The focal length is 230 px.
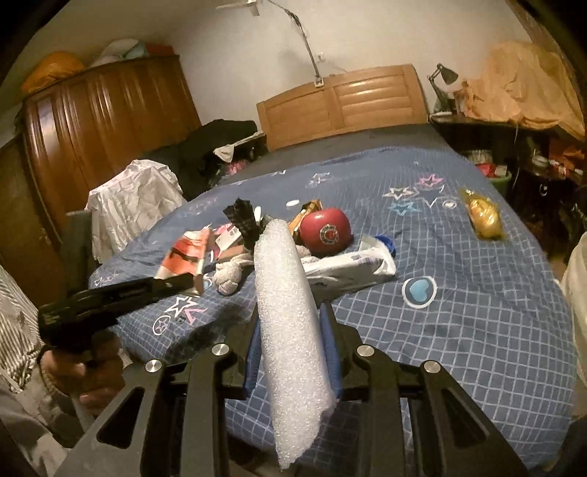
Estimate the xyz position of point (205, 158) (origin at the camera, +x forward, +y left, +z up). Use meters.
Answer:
(1.753, 0.763, 0.803)

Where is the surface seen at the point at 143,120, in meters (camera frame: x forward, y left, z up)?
(1.610, 1.501, 1.301)

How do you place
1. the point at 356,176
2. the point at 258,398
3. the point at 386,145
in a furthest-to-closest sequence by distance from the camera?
1. the point at 386,145
2. the point at 356,176
3. the point at 258,398

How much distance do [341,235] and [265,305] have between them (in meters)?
0.244

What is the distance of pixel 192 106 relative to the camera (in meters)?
2.127

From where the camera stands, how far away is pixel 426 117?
1316 millimetres

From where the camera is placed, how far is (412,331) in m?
0.177

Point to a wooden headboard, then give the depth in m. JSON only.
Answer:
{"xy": [341, 103], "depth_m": 1.577}

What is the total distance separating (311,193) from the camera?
25.05 inches

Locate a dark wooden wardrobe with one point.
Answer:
[106, 121]

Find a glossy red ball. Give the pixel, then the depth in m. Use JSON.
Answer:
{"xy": [325, 231], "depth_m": 0.329}

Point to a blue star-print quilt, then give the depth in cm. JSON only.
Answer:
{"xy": [459, 294], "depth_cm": 17.8}

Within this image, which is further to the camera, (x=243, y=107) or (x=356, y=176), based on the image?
(x=243, y=107)

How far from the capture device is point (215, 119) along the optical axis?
2181 millimetres

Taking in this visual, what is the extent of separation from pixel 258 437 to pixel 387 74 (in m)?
2.093

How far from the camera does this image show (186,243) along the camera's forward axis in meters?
0.248

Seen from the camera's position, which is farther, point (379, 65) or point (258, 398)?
point (379, 65)

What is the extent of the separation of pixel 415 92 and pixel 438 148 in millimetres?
949

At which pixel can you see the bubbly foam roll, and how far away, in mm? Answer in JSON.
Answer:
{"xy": [290, 312], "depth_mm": 106}

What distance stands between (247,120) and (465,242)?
7.829 ft

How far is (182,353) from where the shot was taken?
0.244 m

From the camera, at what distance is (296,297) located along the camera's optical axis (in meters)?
0.112

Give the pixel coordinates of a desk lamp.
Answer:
(446, 79)
